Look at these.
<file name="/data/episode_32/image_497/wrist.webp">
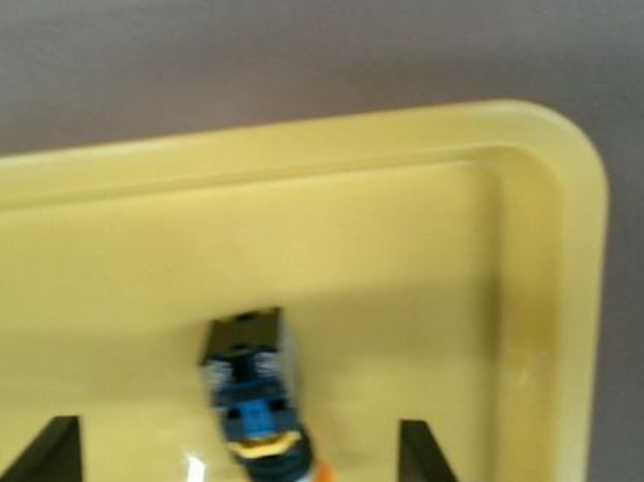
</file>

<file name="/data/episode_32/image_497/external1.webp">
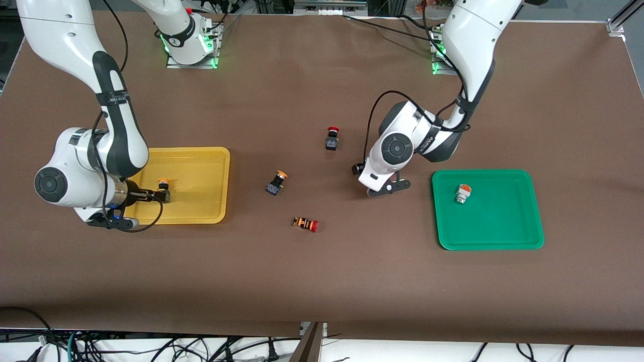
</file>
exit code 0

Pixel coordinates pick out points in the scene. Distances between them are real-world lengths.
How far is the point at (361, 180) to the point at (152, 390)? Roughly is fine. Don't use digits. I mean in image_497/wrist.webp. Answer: Five inches
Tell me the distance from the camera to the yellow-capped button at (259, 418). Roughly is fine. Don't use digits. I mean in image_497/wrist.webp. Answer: Eight inches
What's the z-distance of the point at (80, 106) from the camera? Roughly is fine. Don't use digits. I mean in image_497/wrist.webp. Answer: Eight inches
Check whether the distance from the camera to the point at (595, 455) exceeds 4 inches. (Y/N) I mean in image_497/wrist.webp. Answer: Y
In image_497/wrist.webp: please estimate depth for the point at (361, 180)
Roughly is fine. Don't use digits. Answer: Eight inches
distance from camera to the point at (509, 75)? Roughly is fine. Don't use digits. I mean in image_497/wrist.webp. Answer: Eight inches
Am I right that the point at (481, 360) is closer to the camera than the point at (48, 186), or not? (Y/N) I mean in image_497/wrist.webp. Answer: N
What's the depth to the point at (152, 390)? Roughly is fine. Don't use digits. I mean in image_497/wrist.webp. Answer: Nine inches
